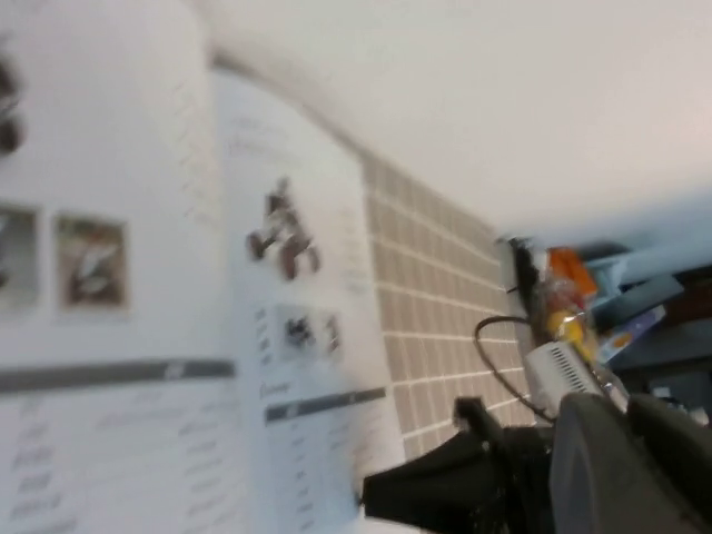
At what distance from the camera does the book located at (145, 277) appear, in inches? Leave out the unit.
9.6
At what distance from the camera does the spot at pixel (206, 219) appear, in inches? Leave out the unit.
11.4
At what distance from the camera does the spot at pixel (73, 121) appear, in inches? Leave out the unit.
8.9
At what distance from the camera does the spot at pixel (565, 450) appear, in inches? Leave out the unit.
4.2
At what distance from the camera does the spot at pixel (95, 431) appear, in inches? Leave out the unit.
8.2
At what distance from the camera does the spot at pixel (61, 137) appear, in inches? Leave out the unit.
8.7
